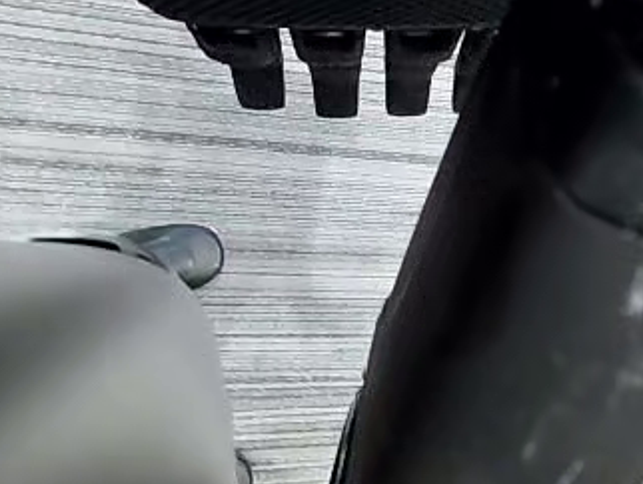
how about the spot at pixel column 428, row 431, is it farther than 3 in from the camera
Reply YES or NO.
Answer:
NO
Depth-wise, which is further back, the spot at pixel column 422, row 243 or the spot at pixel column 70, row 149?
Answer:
It would be the spot at pixel column 70, row 149.
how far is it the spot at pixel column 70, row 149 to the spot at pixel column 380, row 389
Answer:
I get 22.7 in.
